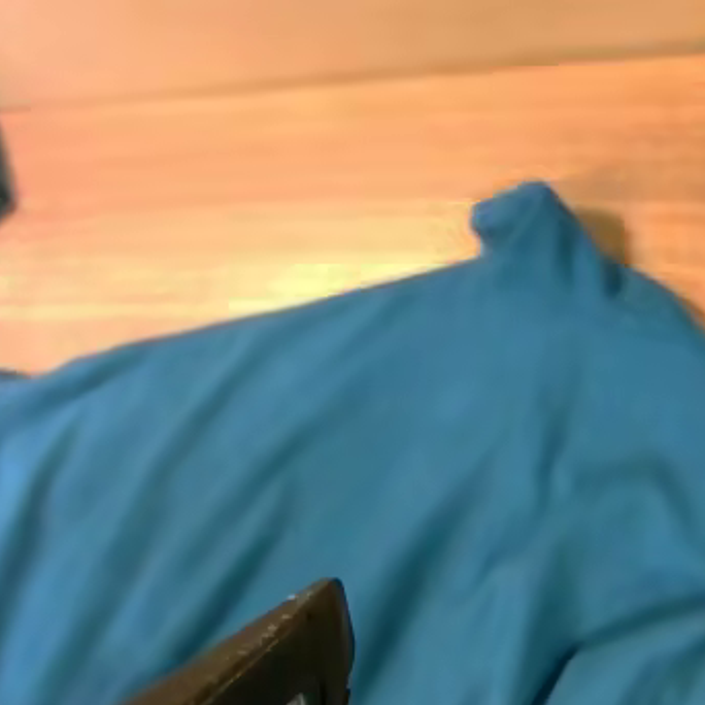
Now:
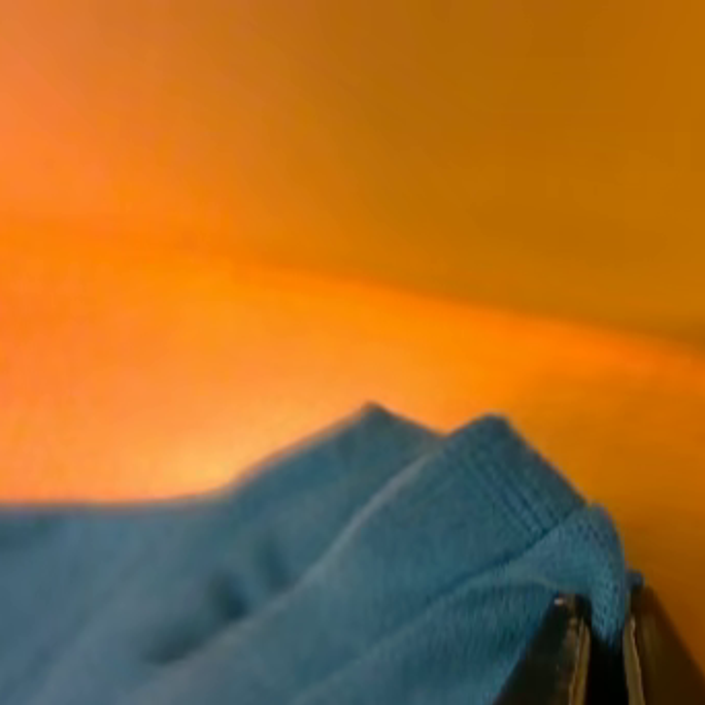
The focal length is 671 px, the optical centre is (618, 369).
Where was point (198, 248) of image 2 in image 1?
[298, 82]
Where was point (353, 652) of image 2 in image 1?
[458, 296]
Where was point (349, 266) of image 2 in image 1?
[407, 63]
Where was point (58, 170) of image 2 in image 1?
[196, 32]
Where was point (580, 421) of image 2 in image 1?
[589, 124]
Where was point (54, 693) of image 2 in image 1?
[275, 369]
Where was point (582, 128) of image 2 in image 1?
out of view
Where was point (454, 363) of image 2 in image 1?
[494, 111]
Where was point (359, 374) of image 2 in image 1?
[429, 134]
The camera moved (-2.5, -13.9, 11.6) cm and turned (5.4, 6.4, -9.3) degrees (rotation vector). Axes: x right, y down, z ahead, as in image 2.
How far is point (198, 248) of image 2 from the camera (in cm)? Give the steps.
Same point in image 1: (298, 82)
Lens distortion: small
Corrected for the turn = (298, 82) rotated by (-5.4, -6.4, 9.3) degrees = (264, 86)
Shift in y = 86 - 248 = -162 px
Pixels from centre = 86 - 369 = -283 px
Depth = (focal length * move down - pixels from centre * move ahead) / shift = (671 * (-13.9) - (-283) * 11.6) / (-162) = (-9326.9 - (-3282.8)) / (-162) = -6044.1 / (-162) = 37.3 cm
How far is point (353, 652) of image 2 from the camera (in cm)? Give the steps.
Same point in image 1: (458, 296)
Lens distortion: small
Corrected for the turn = (458, 296) rotated by (-5.4, -6.4, 9.3) degrees = (387, 326)
Shift in y = 326 - 652 = -326 px
Pixels from centre = 326 - 369 = -43 px
Depth = (focal length * move down - pixels from centre * move ahead) / shift = (671 * (-13.9) - (-43) * 11.6) / (-326) = (-9326.9 - (-498.8)) / (-326) = -8828.1 / (-326) = 27.1 cm
